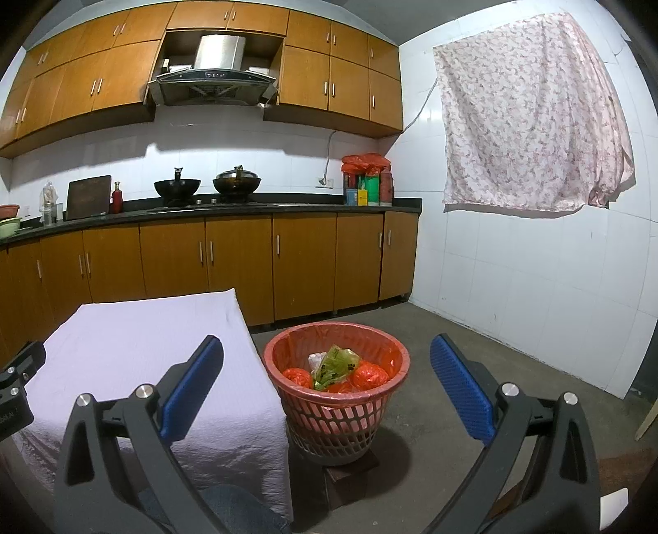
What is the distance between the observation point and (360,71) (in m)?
1.574

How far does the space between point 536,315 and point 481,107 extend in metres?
1.343

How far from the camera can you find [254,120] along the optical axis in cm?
167.4

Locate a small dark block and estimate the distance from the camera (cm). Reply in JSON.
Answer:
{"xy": [350, 472], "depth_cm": 42.8}

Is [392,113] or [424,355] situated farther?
[392,113]

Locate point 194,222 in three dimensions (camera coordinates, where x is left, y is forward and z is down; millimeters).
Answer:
(694, 1177, -239)

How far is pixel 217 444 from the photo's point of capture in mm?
257

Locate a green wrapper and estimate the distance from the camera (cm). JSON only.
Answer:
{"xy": [334, 361], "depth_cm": 47.5}

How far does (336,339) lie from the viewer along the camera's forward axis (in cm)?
59.5

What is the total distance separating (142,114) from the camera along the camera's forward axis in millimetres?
1127

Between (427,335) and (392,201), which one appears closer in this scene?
(427,335)

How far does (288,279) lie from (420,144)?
1469 mm

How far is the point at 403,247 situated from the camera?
1.868 meters

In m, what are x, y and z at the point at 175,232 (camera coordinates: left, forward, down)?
(0.792, 1.137, -0.189)

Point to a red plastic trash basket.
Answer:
[373,406]

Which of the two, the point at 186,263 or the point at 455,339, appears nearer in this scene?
the point at 186,263

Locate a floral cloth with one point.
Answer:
(530, 119)

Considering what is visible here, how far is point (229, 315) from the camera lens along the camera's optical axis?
23.04 inches

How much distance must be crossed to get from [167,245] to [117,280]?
37.3 cm

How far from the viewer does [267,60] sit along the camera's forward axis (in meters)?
1.539

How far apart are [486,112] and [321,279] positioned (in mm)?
1575
